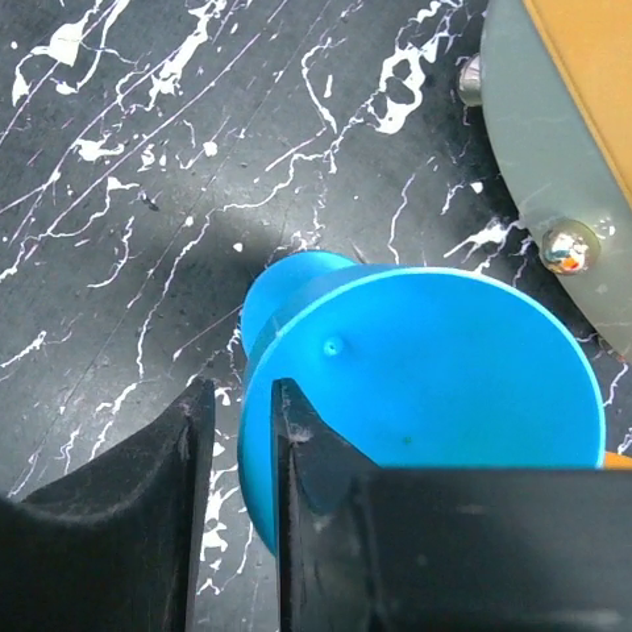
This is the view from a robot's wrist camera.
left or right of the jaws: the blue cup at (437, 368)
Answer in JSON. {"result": "right"}
